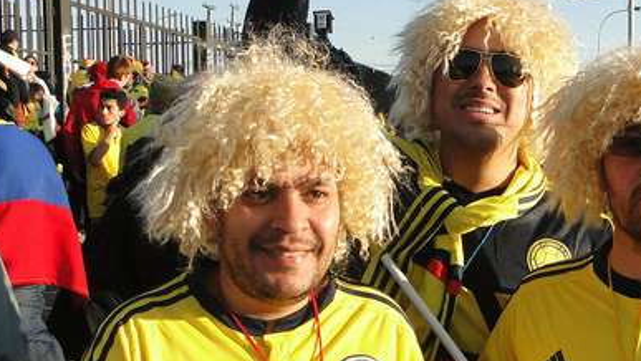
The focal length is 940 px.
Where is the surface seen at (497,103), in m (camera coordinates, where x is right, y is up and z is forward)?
(0.61, 0.27, 3.22)

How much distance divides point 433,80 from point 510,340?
4.08 feet

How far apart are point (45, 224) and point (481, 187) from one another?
1902mm

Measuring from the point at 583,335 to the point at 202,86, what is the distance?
121 centimetres

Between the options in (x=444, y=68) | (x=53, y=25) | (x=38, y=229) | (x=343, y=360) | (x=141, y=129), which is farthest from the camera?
(x=53, y=25)

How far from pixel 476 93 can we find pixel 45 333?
1931mm

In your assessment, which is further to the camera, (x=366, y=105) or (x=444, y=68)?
(x=444, y=68)

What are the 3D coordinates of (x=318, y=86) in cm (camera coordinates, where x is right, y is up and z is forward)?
(0, 26, 260)

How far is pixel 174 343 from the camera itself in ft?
7.45

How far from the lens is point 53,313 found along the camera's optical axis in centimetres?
468

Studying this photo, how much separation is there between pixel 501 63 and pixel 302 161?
1.11 metres

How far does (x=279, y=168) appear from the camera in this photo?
2.39m

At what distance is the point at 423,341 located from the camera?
9.33ft

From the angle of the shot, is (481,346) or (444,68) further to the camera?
(444,68)

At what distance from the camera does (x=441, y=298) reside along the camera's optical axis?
2852mm

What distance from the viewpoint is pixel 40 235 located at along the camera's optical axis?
4.05m

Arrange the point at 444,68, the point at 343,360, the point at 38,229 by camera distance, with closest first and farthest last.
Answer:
1. the point at 343,360
2. the point at 444,68
3. the point at 38,229

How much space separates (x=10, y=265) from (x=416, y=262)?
1815 millimetres

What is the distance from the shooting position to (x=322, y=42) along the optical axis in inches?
128

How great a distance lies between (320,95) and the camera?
2577 millimetres

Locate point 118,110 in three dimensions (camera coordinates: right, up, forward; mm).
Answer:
(-1697, 595, 8266)

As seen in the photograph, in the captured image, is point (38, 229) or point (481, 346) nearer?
point (481, 346)

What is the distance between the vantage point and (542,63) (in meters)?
3.33
